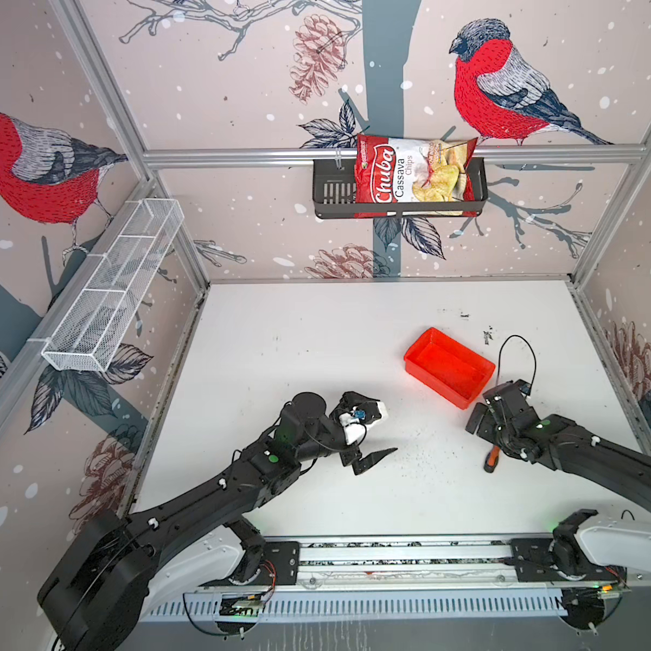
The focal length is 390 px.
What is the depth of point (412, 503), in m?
0.83
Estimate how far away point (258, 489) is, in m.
0.57
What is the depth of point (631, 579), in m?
0.73
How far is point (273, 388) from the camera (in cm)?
99.5
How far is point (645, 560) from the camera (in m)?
0.52
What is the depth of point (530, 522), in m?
0.80
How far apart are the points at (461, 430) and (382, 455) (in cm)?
29.0
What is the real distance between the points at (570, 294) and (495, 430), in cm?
63.8
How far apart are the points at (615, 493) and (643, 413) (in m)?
0.58
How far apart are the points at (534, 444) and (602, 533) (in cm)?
16.1
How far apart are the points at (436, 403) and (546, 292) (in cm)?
53.6
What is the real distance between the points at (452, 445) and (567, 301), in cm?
60.6
